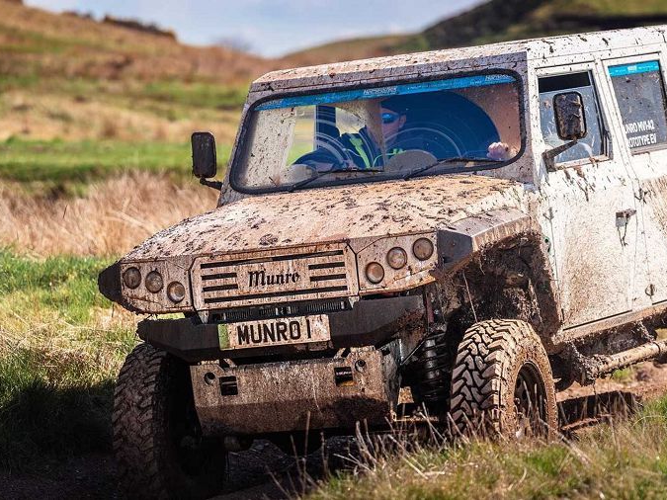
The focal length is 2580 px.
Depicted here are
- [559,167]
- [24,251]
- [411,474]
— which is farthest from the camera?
[24,251]

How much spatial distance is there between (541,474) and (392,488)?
0.63 m

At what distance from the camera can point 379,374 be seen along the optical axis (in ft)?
36.4

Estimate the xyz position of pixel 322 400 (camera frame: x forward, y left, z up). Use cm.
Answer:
(1117, 5, -65)

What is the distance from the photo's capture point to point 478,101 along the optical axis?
13512 mm

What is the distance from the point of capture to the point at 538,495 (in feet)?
33.2

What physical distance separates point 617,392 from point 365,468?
21.4 feet

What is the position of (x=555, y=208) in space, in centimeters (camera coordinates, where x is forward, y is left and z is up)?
(1318, -114, 21)

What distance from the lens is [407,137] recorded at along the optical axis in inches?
540

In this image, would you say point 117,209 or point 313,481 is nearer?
point 313,481

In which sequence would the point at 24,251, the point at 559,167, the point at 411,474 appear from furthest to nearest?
1. the point at 24,251
2. the point at 559,167
3. the point at 411,474

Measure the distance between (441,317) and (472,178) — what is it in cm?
120

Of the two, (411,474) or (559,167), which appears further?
(559,167)

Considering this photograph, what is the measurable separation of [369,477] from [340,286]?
1.00 metres

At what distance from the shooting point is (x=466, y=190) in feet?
40.5

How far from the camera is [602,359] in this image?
14.1 metres

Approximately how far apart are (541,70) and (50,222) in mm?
13785

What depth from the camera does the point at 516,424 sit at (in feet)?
37.8

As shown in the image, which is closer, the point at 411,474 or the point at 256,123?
the point at 411,474

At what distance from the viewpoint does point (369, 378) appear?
11.1m

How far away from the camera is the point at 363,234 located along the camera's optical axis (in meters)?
11.2

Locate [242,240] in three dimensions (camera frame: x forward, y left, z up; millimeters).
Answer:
(11524, 406, 42)

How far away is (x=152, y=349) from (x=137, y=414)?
1.69 ft
